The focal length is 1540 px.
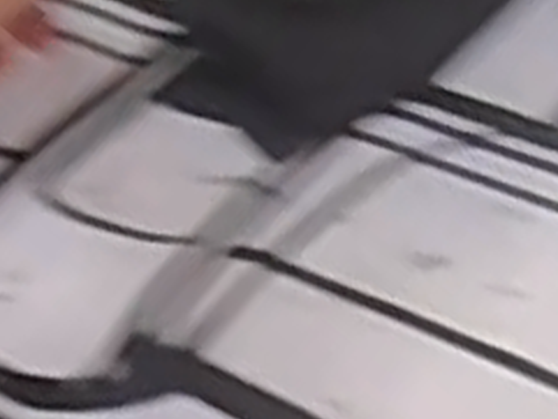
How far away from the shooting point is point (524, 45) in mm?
565

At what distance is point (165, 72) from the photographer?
580 millimetres

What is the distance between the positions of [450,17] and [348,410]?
171mm

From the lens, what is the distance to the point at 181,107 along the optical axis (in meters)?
0.557

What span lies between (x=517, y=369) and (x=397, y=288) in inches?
1.98

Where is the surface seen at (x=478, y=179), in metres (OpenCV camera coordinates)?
(0.066, -0.010, 0.513)

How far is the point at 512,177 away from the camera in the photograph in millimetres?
509

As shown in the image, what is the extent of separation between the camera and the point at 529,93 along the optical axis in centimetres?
54.6

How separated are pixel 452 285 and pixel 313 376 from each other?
5.7 cm

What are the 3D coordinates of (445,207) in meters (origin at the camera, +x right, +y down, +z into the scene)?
(0.054, -0.001, 0.503)

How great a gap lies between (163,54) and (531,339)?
0.201 m

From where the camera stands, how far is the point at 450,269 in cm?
48.2

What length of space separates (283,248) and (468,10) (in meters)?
0.121

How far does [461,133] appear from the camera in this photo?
531 millimetres

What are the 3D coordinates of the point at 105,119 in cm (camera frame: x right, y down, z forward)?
(-6.3, -3.3, 56.3)

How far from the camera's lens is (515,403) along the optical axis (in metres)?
0.436

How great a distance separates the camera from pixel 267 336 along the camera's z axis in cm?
46.4

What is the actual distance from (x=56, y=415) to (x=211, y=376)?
0.046m
